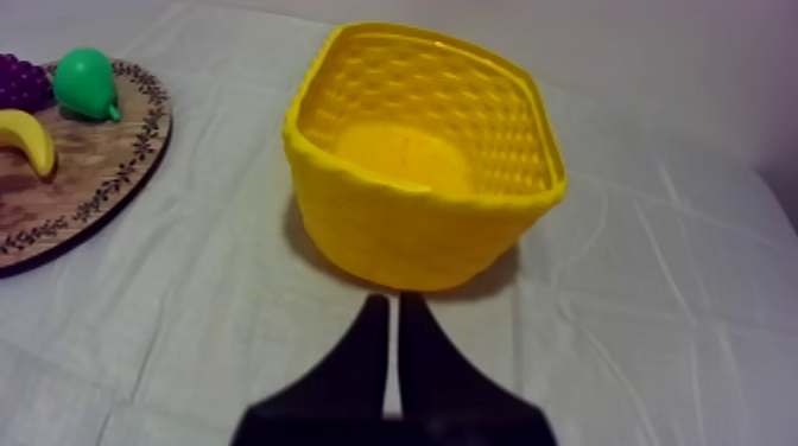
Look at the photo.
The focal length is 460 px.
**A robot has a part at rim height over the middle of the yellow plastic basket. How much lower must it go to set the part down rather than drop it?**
approximately 10.6 cm

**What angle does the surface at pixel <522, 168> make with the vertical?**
approximately 14 deg

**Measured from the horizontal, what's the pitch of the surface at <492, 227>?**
approximately 83 deg

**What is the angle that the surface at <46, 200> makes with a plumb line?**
approximately 82 deg

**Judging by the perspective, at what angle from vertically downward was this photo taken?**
approximately 44 deg

